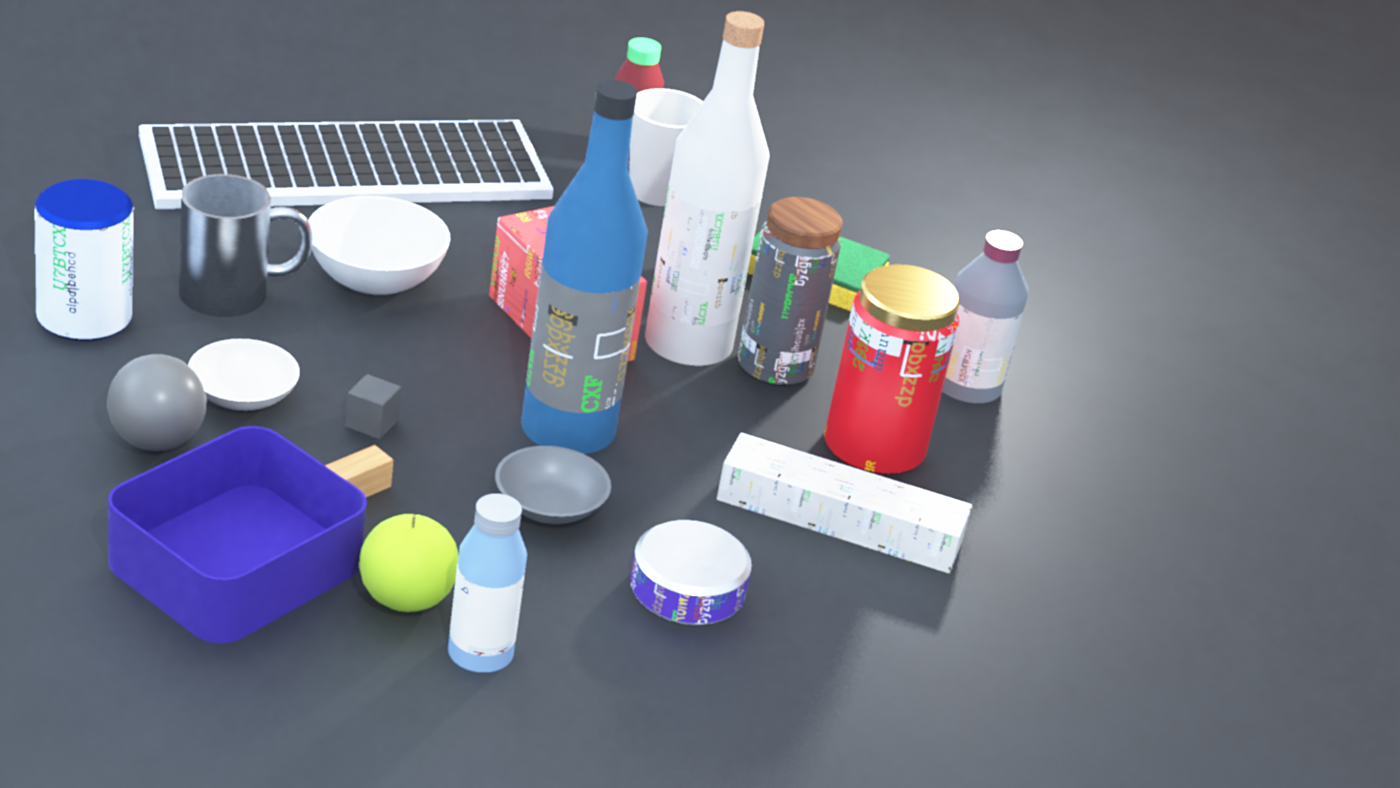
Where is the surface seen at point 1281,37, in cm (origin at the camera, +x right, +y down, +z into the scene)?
(67.9, -41.6, 269.3)

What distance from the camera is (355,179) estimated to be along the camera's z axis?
6.817ft

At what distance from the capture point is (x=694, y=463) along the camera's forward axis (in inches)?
71.68

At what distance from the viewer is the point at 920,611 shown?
1.710 meters

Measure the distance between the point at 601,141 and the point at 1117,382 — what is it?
57.7 centimetres

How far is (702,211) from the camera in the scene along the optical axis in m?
1.854

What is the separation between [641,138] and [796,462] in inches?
17.96

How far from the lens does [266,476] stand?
5.587 ft

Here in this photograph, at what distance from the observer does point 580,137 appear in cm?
223.6

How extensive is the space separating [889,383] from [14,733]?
2.307 feet

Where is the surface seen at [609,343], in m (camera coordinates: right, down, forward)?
(-0.069, -0.038, 1.755)

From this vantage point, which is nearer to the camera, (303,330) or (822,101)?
(303,330)

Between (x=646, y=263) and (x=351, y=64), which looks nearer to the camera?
(x=646, y=263)

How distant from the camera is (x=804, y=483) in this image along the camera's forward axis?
1.758m

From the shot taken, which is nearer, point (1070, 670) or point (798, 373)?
point (1070, 670)

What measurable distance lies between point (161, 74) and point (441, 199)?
33.5cm

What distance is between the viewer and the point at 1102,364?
2035 mm
